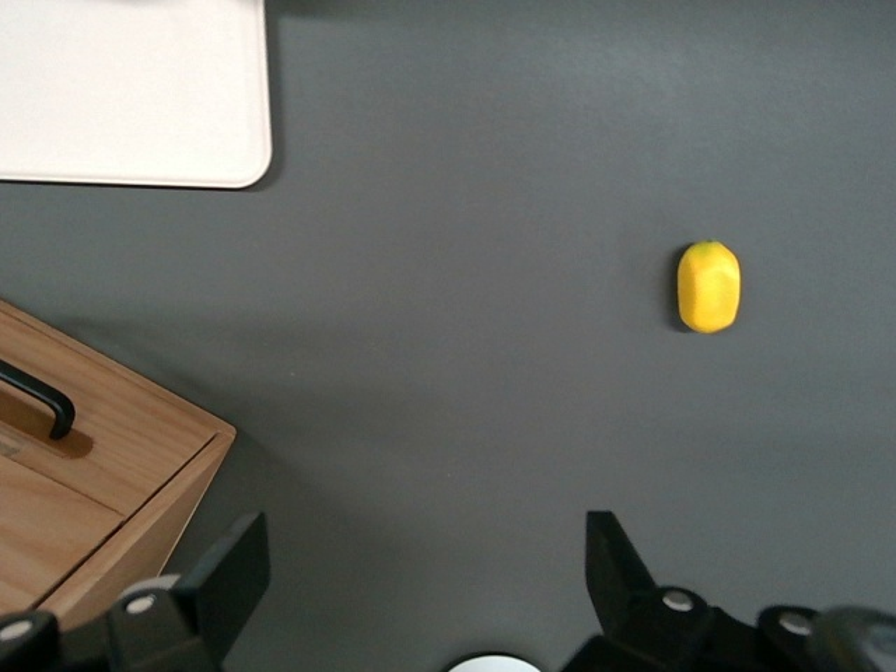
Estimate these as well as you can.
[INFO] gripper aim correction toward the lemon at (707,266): 222 mm to the right, 73 mm up
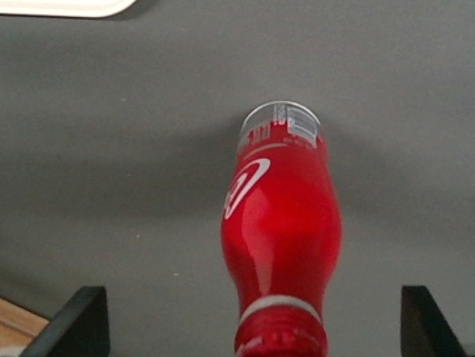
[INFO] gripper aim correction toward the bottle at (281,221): 10 mm to the right, 11 mm up
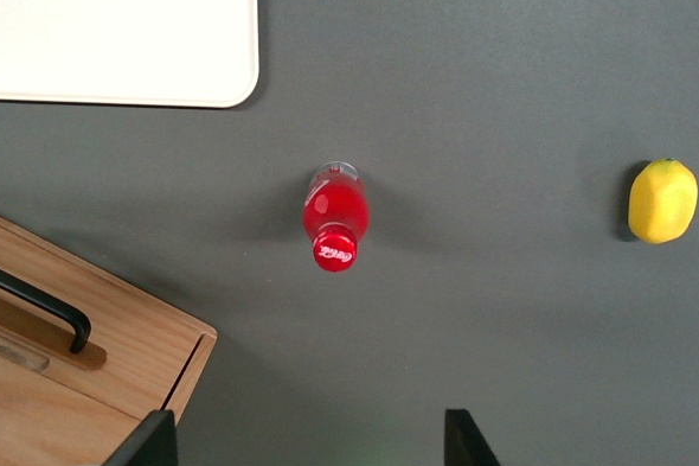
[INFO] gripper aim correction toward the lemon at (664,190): 311 mm to the right, 84 mm up
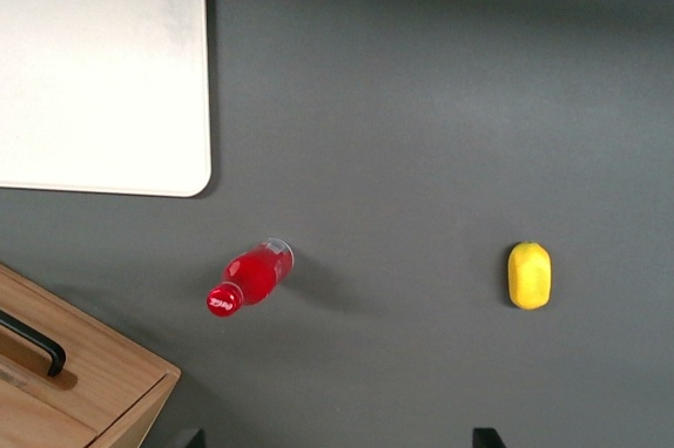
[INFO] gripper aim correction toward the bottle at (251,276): 101 mm to the left, 21 mm up
